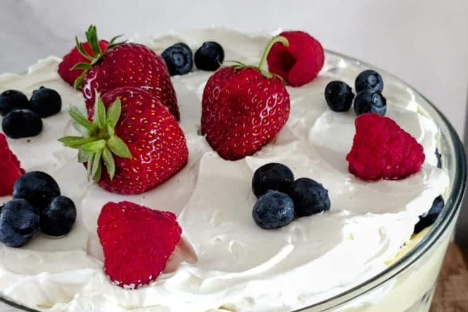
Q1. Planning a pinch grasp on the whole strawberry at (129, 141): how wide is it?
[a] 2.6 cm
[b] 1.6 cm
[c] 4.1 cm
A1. c

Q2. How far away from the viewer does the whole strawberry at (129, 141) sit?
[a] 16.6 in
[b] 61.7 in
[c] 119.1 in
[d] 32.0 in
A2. a

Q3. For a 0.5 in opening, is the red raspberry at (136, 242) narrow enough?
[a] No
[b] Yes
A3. a

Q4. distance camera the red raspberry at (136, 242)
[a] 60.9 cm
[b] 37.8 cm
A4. b

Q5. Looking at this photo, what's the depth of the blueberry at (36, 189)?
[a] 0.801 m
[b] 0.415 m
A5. b

